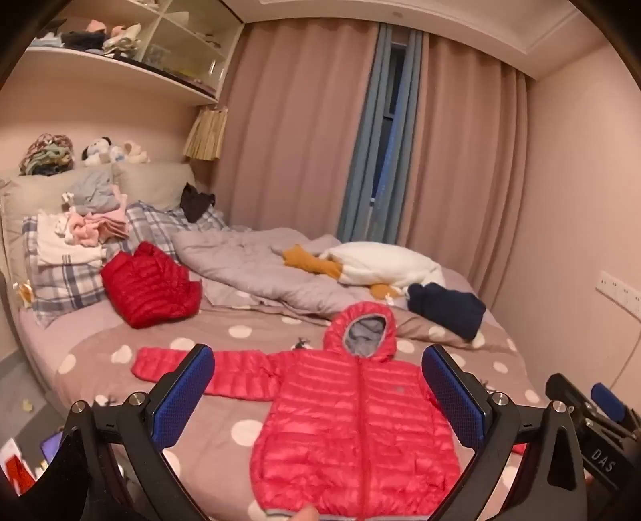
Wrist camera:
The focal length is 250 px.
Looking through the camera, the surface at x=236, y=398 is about 46.0 centimetres away.
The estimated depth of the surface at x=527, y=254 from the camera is 117.2 centimetres.
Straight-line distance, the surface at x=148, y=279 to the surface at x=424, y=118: 170.0 centimetres.
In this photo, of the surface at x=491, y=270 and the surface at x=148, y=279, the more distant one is the surface at x=491, y=270.
